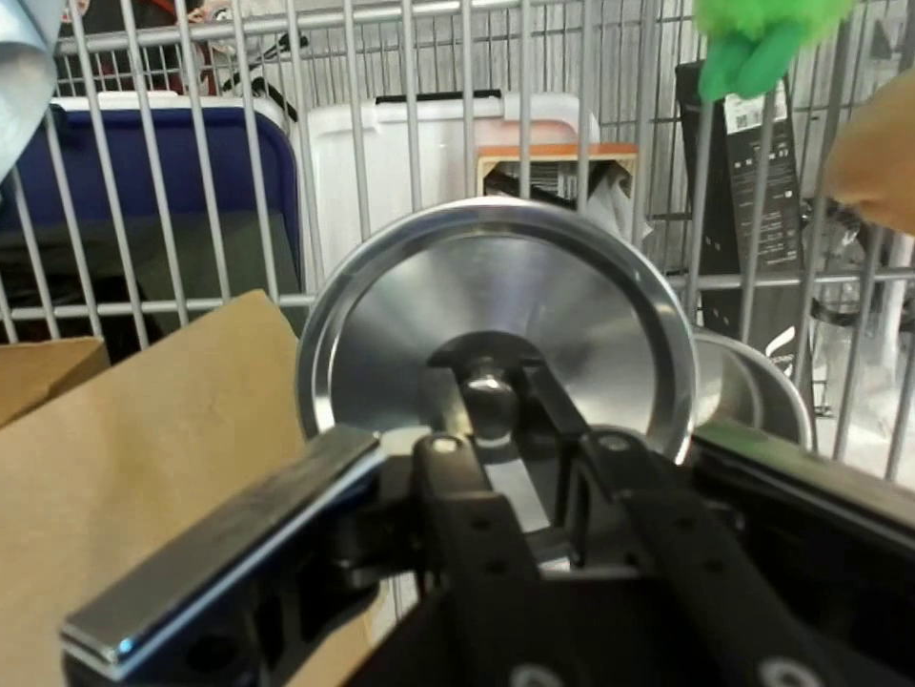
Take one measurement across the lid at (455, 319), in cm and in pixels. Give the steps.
Physical size ≈ 9.5 cm
Edges: (314, 310), (690, 334)
Apparent size = √((690 − 314)² + (334 − 310)²) = 377 px
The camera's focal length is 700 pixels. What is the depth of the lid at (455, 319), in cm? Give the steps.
Distance from the camera = focal length × physical size ÷ apparent size = 700 × 9.5 ÷ 377 = 17.6 cm
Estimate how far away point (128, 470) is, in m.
0.210
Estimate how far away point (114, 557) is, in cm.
20.3
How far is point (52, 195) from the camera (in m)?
0.300
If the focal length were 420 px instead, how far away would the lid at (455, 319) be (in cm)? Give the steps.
Distance from the camera = focal length × physical size ÷ apparent size = 420 × 9.5 ÷ 377 = 10.6 cm
